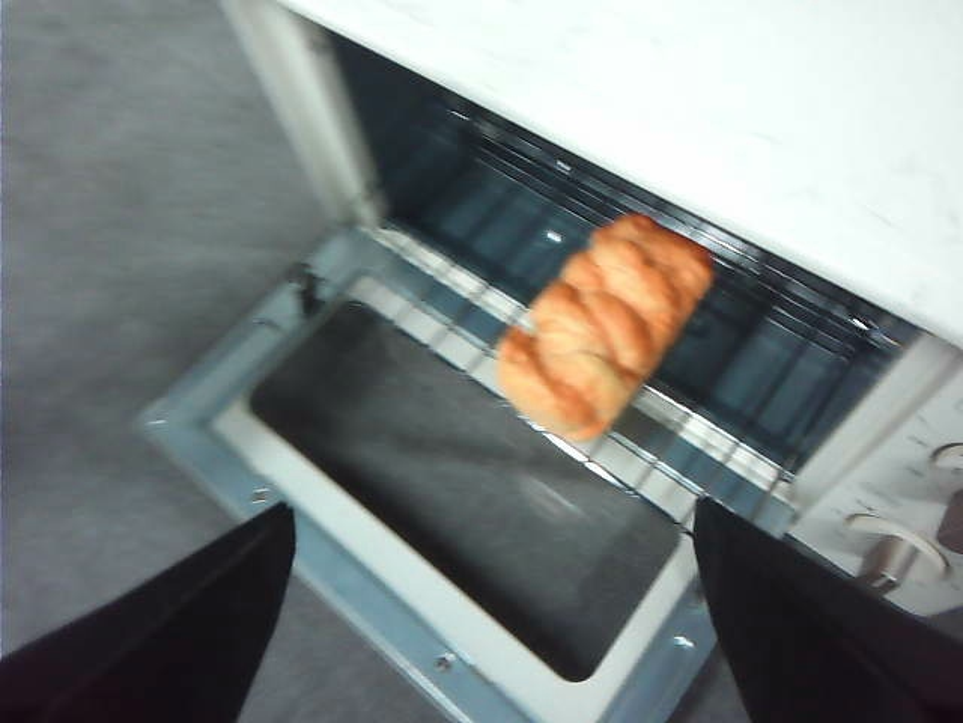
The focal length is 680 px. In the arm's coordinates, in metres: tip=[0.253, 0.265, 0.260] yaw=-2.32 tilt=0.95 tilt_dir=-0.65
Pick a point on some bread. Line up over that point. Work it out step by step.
Bread: at (623, 297)
Where the gripper would land: (555, 678)
Gap right in the picture ≈ 0.037 m
Gap up in the picture ≈ 0.127 m
Picture right, in the arm's axes = (cos(yaw), sin(yaw)) = (cos(-2.32), sin(-2.32)) = (-0.681, -0.732)
Picture up, in the arm's axes = (-sin(yaw), cos(yaw)) = (0.732, -0.681)
Move = gap right × picture right + gap up × picture up = 0.037 × (-0.681, -0.732) + 0.127 × (0.732, -0.681) = (0.068, -0.114) m
Goal = tip + move = (0.253, 0.265) + (0.068, -0.114) = (0.321, 0.151) m
Distance to move = √(0.068² + (-0.114)²) = 0.133 m
Already lined up (within 0.02 m)? 0.133 ≥ 0.02, so no
